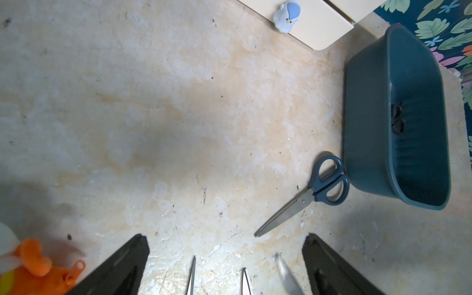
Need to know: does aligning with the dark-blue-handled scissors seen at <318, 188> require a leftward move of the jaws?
No.

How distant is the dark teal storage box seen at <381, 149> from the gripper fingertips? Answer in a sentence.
The distance separating the dark teal storage box seen at <381, 149> from the fingertips is 23.0 centimetres.

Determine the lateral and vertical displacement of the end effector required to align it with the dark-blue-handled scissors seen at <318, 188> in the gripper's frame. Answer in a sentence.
In the tool frame, pointing the fingers straight at the dark-blue-handled scissors seen at <318, 188> calls for a shift of 12.2 centimetres right and 5.9 centimetres down.

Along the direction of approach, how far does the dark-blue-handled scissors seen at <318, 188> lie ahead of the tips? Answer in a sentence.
Along the gripper's pointing direction, the dark-blue-handled scissors seen at <318, 188> lie ahead of the fingertips by 11.4 centimetres.

